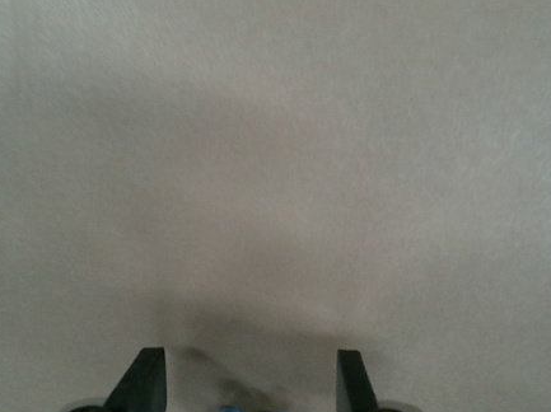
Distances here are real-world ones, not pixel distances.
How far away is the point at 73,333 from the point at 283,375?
0.070m

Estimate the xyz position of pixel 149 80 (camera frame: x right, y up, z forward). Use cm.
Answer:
(-3.8, 3.8, 15.0)

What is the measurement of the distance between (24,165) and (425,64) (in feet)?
0.418

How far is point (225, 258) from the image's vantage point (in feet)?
0.510

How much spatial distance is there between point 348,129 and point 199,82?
0.047 metres

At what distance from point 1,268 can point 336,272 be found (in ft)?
0.354

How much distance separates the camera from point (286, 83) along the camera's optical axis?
14.8 centimetres

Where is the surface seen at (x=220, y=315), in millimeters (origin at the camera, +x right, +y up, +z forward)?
(-17, -35, 158)

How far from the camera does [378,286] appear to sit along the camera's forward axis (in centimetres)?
15.4

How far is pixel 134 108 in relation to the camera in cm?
15.1

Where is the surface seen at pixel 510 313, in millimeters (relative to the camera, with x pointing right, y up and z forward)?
(74, -34, 153)

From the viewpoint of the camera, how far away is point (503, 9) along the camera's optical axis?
5.61 inches

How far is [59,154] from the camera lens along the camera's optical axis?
0.154 metres

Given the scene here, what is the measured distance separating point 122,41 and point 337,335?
113mm

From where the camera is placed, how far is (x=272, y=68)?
0.485 feet

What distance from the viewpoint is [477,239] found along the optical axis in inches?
5.94

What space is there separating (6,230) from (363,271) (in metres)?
0.114

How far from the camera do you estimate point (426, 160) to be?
149mm
